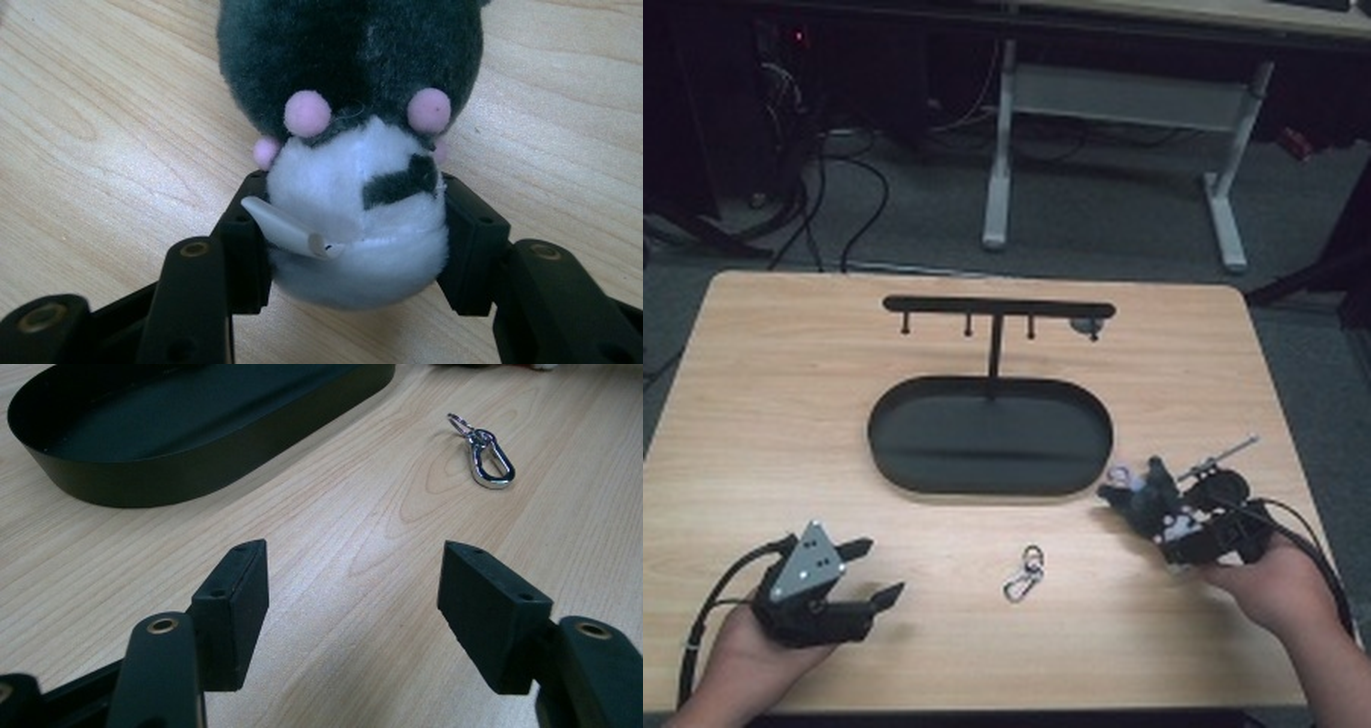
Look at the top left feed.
**Question:** Depth reading at the small plush toy at pixel (357, 114)?
**Answer:** about 0.072m

**Question:** Is point (227, 219) less than 0.1m away from where the picture was taken? Answer yes or no.
**Answer:** yes

**Question:** What distance is point (505, 158) from the camera at?
**Answer:** about 0.116m

**Question:** Camera-wise, point (300, 135) or point (528, 36), which is closer?
**Answer:** point (300, 135)

**Question:** How far is point (287, 225) from me, looking through this camera?
**Answer:** about 0.075m

**Question:** Between point (297, 34) and point (559, 68), what's closest to the camera?
**Answer:** point (297, 34)

**Question:** The small plush toy at pixel (357, 114) from point (300, 135), distance?
**Answer:** about 0.013m

